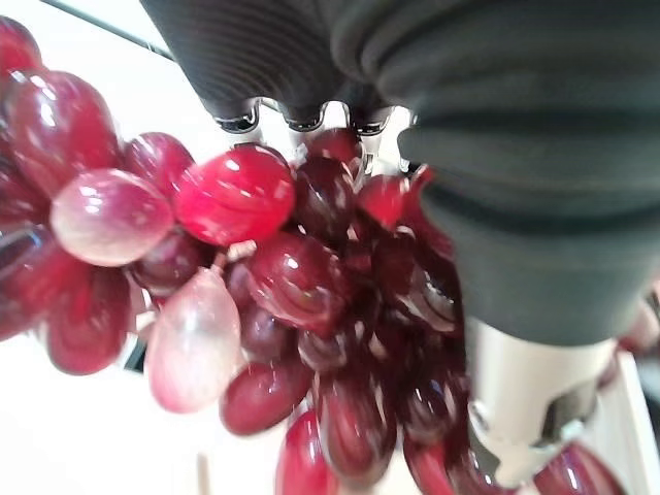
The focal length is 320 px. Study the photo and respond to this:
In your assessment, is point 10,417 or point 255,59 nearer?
point 255,59

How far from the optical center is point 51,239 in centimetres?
9.1

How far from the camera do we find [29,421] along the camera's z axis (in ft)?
0.364

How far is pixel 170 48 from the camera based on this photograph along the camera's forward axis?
8.0cm

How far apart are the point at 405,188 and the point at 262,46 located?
0.057 m

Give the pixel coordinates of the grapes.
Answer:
[259,268]

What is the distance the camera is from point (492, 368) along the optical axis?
0.225ft

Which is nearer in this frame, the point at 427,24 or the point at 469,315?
the point at 427,24

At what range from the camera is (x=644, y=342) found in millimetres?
101

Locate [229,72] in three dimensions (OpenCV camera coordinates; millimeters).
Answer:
(-29, -51, 86)

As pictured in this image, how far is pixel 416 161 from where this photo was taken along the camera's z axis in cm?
6.3

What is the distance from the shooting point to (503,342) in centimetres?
6.5

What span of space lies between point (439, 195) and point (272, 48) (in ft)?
0.169

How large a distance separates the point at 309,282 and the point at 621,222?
62mm

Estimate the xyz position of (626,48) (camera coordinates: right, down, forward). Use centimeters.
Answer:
(3.4, -2.6, 3.8)

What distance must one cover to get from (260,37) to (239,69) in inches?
0.63

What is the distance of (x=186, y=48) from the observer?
7.7 cm

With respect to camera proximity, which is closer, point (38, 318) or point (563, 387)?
point (563, 387)
